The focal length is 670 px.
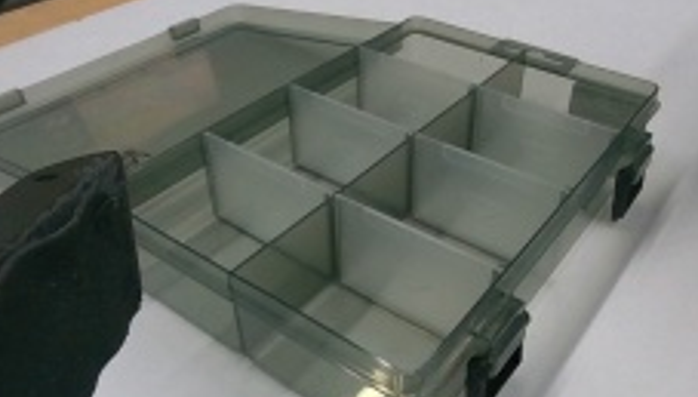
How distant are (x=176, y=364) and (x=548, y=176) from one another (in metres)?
0.16

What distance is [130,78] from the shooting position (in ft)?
1.24

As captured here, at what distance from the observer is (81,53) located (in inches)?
15.88

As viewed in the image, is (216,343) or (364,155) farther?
(364,155)

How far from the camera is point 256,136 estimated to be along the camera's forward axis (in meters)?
0.28

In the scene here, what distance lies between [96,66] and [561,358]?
0.975ft

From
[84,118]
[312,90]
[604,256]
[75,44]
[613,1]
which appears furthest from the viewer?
[613,1]

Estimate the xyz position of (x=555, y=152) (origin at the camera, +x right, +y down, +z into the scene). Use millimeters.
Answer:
(86, -19, 272)

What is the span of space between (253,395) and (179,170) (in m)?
0.09

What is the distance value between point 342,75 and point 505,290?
0.15 metres

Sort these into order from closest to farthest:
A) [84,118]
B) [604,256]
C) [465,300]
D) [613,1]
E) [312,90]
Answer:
[465,300]
[604,256]
[312,90]
[84,118]
[613,1]

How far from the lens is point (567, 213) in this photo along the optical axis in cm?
22.4

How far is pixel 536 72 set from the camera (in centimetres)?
31.0

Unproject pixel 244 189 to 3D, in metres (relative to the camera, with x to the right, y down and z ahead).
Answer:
(-0.039, -0.003, 0.255)

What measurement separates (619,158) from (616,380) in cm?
8.8

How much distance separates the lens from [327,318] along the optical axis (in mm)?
232

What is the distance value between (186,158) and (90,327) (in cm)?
17.3

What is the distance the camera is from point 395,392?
0.547 feet

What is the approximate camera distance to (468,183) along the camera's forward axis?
0.822 feet

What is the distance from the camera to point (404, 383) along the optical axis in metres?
0.17

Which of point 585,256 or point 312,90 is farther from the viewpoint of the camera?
point 312,90

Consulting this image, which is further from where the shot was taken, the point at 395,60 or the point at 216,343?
the point at 395,60

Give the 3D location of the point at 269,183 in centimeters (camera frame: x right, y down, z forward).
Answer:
(-2.9, -0.5, 24.4)
